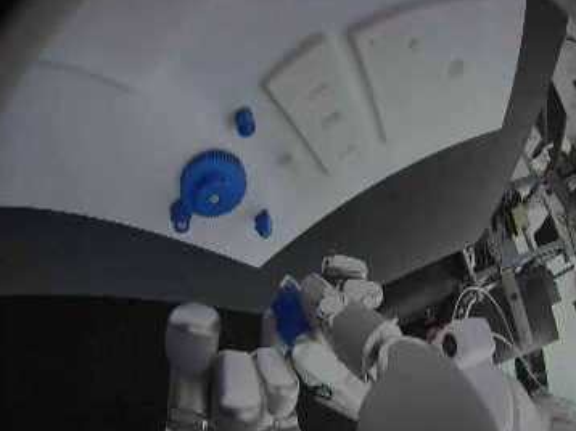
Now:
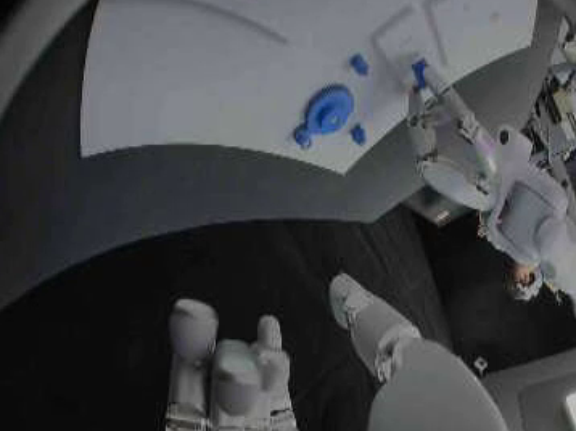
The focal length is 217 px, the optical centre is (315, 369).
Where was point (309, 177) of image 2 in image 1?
[214, 266]
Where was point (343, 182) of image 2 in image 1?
[263, 277]
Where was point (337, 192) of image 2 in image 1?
[257, 286]
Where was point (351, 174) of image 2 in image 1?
[271, 269]
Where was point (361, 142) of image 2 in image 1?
[265, 234]
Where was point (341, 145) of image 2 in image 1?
[247, 233]
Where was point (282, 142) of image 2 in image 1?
[159, 219]
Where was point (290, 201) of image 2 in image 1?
[195, 289]
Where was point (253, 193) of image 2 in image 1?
[141, 273]
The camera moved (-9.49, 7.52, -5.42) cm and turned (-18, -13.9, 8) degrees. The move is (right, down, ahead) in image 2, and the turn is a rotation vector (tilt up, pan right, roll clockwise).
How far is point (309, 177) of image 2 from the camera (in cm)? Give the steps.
Match in image 1: (214, 266)
Lens distortion: too large to triangulate
Depth ~ 32.7 cm
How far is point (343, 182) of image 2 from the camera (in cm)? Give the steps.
Match in image 1: (263, 277)
Lens distortion: too large to triangulate
Depth ~ 39.5 cm
